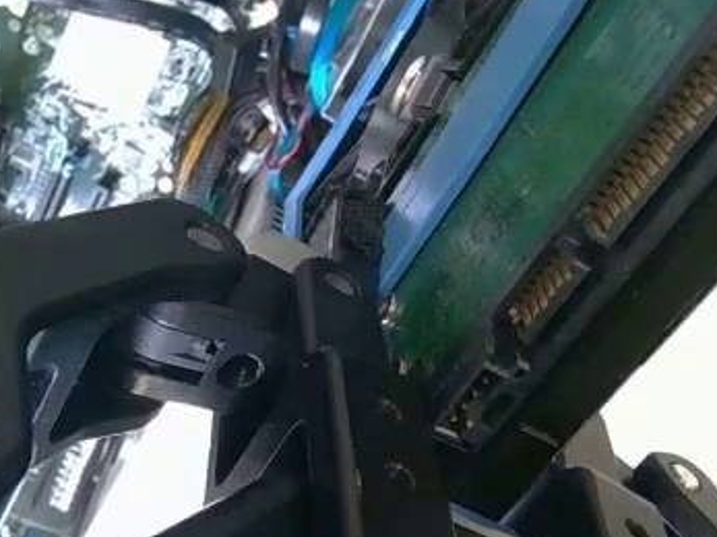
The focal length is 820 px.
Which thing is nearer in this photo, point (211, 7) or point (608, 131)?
point (608, 131)

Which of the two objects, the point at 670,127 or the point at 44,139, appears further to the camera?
the point at 44,139

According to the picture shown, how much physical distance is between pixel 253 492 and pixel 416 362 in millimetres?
47

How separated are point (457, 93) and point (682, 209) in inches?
2.49

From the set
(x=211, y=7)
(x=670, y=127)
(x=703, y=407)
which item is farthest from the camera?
(x=703, y=407)

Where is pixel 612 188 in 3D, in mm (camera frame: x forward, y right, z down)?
(99, 31, -10)

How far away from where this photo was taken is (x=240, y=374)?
0.110 metres

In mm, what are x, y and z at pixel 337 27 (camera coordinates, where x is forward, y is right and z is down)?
(290, -7, -84)

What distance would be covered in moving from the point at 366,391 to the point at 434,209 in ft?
0.162

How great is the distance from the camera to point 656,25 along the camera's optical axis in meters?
0.100

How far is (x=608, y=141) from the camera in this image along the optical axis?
10.0 centimetres

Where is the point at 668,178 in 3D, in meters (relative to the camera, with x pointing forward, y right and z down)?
(0.094, 0.036, -0.010)

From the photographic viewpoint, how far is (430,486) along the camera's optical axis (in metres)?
0.082

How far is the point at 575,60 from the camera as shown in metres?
0.114

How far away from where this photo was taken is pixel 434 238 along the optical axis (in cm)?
13.3

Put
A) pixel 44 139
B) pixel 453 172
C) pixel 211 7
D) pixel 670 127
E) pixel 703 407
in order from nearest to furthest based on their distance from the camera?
pixel 670 127 → pixel 453 172 → pixel 211 7 → pixel 44 139 → pixel 703 407

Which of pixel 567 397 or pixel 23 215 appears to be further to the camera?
pixel 23 215

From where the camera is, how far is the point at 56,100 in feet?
1.320

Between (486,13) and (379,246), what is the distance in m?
0.049

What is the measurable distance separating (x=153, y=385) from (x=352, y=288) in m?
0.031

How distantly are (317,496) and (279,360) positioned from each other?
0.034 metres

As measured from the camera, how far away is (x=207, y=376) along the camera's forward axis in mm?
106

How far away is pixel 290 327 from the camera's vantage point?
10.9cm
